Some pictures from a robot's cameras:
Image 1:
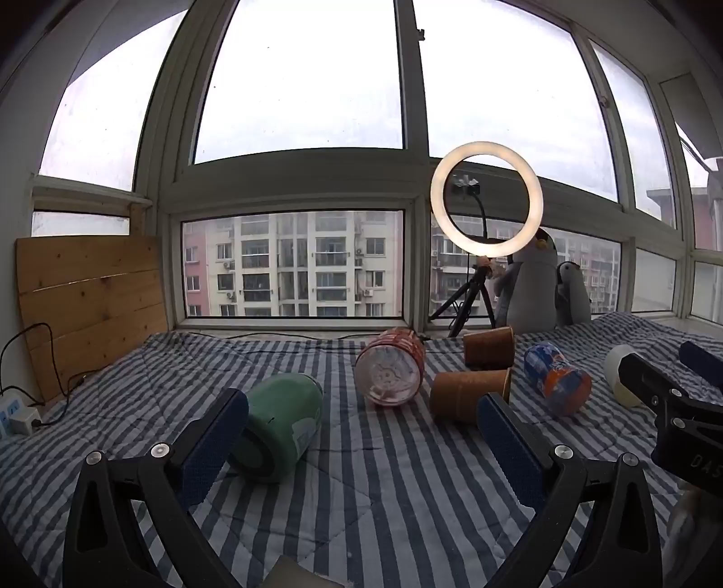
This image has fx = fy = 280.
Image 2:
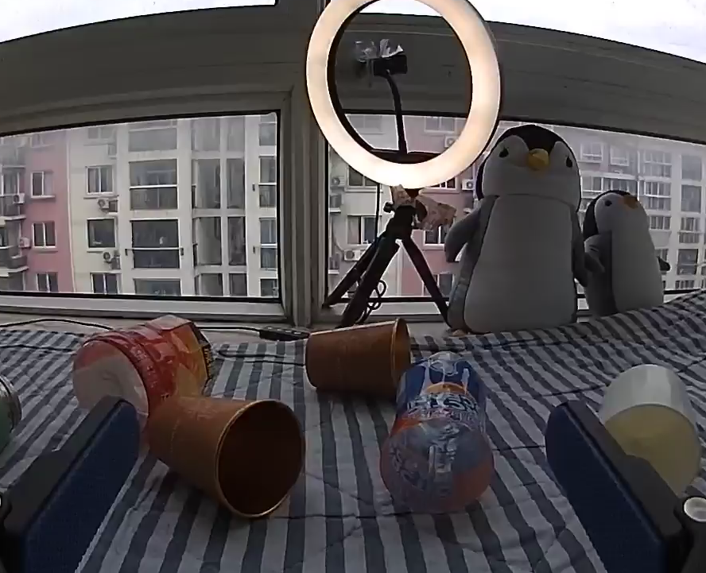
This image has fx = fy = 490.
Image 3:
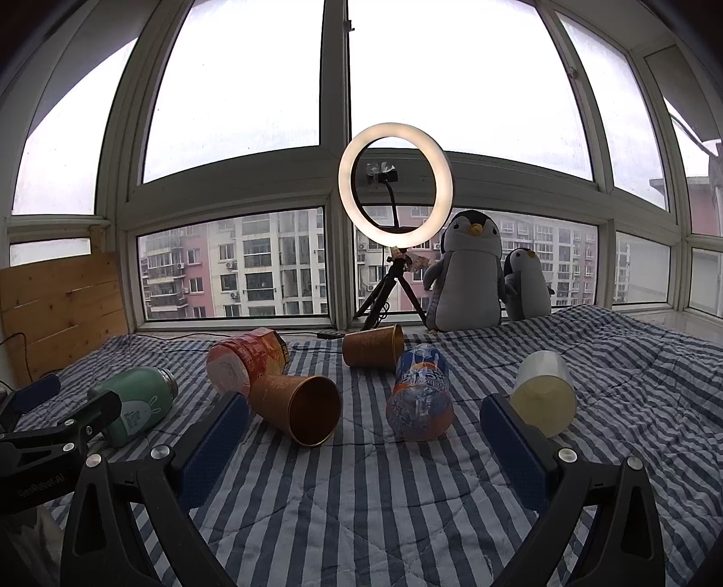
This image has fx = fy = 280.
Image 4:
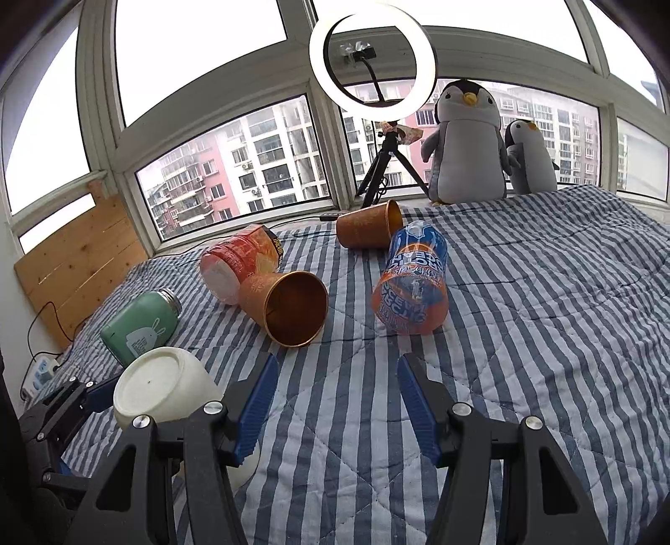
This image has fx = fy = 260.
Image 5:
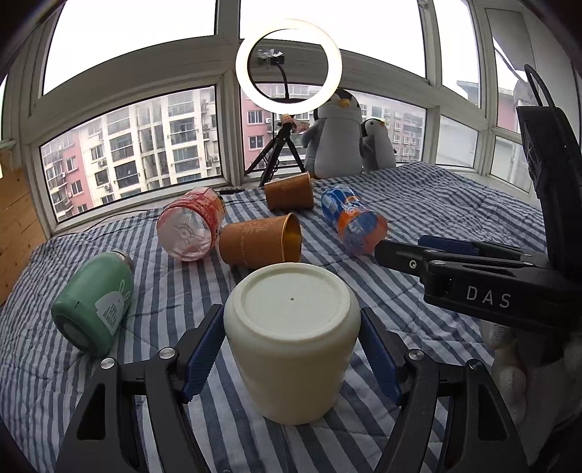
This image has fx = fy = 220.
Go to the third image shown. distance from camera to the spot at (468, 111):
59.5 cm
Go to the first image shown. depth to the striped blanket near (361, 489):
19.1 cm
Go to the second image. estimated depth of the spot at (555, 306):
60.2 cm
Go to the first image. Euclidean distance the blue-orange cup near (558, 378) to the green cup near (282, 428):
29.9 cm
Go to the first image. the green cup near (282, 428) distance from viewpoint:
19.0 cm
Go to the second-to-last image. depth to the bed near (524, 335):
18.5 cm
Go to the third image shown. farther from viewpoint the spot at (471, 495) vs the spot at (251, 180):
the spot at (251, 180)
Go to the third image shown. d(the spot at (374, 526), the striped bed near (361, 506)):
2.2 cm
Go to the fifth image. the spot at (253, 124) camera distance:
57.1 cm
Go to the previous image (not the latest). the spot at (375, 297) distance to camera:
21.7 cm
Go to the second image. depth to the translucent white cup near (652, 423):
23.3 cm
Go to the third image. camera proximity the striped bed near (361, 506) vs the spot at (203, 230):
the striped bed near (361, 506)
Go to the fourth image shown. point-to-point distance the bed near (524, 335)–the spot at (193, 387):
25.4 cm
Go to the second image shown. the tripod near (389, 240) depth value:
59.5 cm
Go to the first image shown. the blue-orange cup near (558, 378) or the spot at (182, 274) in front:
the blue-orange cup near (558, 378)
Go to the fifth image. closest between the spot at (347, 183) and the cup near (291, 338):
the cup near (291, 338)
